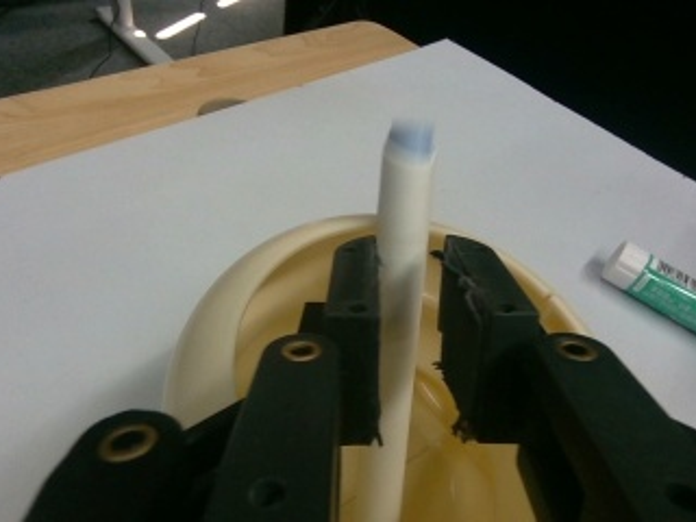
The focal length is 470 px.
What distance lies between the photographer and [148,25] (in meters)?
1.627

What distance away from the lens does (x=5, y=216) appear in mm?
221

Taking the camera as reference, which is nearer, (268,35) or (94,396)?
(94,396)

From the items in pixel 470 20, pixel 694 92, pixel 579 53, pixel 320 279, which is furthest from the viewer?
pixel 470 20

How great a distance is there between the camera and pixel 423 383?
0.172 metres

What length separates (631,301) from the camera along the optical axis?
26.7 cm

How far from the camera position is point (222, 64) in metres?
0.389

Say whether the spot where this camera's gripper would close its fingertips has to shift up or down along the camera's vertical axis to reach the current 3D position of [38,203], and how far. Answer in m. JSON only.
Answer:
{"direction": "up", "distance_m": 0.035}

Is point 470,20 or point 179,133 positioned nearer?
point 179,133

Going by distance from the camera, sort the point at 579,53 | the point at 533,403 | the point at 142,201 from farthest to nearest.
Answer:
the point at 579,53 → the point at 142,201 → the point at 533,403

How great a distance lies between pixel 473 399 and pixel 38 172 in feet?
0.824

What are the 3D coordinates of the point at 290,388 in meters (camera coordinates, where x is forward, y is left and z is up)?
(0.065, 0.008, -0.017)

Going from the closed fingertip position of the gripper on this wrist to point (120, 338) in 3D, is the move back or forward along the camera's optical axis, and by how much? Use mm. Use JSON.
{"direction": "forward", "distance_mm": 79}

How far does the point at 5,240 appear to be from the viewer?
0.212 meters

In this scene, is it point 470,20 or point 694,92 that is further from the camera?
point 470,20

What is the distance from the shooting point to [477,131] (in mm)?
360

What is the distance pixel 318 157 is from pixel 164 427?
250 mm

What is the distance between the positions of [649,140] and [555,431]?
2.373 ft

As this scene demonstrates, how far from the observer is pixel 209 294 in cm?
8.6

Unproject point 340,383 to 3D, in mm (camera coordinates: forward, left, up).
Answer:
(67, 1, -17)

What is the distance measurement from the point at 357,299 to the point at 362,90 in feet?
1.045

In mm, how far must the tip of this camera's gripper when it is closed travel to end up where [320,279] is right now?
23

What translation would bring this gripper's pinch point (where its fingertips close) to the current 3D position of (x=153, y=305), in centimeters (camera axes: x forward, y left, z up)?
(9.1, 9.7, -1.1)

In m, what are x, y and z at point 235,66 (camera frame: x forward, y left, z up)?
(0.390, 0.091, 0.160)

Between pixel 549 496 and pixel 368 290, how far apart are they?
4.2 centimetres

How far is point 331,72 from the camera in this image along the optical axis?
415mm

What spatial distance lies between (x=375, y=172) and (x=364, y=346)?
23.2cm
